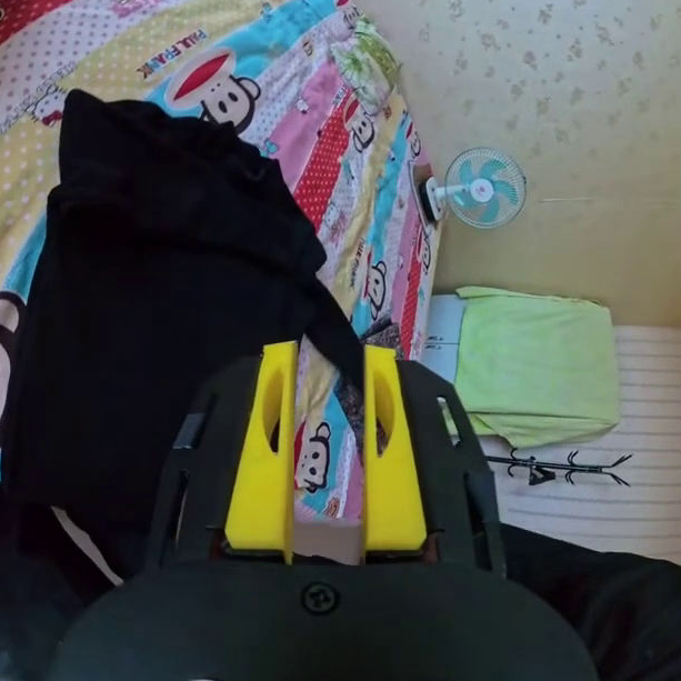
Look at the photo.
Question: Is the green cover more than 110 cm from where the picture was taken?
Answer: Yes.

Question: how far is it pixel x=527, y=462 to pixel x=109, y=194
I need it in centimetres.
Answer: The vector from pixel x=527, y=462 to pixel x=109, y=194 has a length of 232.0 cm.

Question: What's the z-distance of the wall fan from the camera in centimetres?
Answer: The camera is separated from the wall fan by 116.0 cm.

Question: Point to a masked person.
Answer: I'd need a view that shows the masked person, and this one doesn't.

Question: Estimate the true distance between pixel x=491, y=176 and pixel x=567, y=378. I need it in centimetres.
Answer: Between pixel x=491, y=176 and pixel x=567, y=378, the distance is 137.3 cm.

